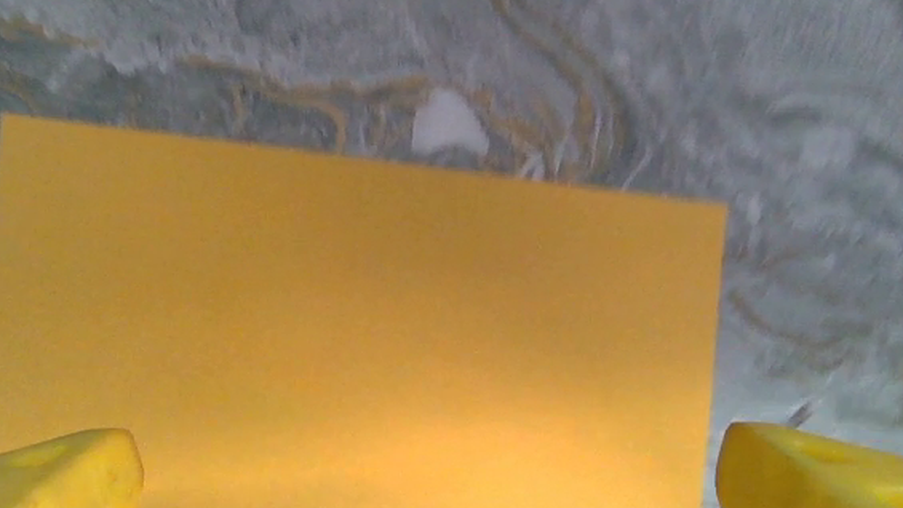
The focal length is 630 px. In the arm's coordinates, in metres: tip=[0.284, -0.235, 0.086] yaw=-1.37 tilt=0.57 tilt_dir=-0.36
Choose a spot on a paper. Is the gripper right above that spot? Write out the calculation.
Paper: pixel (403, 385)
Where the gripper would land: (337, 372)
Error right in the picture ≈ 0.017 m
Error up in the picture ≈ -0.005 m
Picture right, in the arm's axes = (cos(yaw), sin(yaw)) = (cos(-1.37), sin(-1.37)) = (0.199, -0.980)
Picture up, in the arm's axes = (-sin(yaw), cos(yaw)) = (0.980, 0.199)
Move = error right × picture right + error up × picture up = 0.017 × (0.199, -0.980) + (-0.005) × (0.980, 0.199) = (-0.002, -0.018) m
Target = tip + move = (0.284, -0.235) + (-0.002, -0.018) = (0.282, -0.253) m
Length of the move = √((-0.002)² + (-0.018)²) = 0.018 m
Lined up (within 0.02 m)? 0.018 < 0.02, so yes
